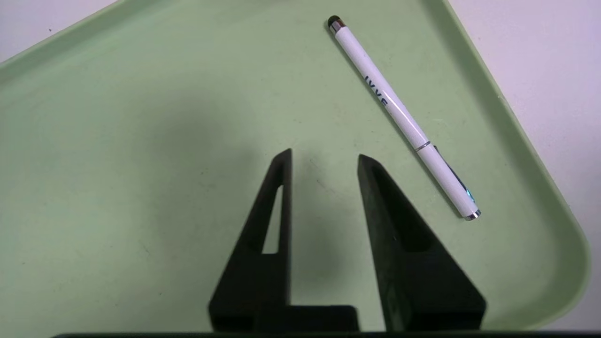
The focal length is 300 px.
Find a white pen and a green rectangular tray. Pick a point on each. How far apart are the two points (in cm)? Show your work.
White pen: pixel (458, 193), depth ≈ 16.1 cm
Green rectangular tray: pixel (157, 101), depth ≈ 18.6 cm
Offset across the image ≈ 18.1 cm
Depth offset = 18.6 − 16.1 = 2.5 cm
Distance = √(offset across the image² + depth offset²) = √(18.1² + 2.5²) = 18.3 cm
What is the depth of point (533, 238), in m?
0.163
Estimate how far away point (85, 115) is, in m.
0.190
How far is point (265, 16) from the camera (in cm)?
18.5
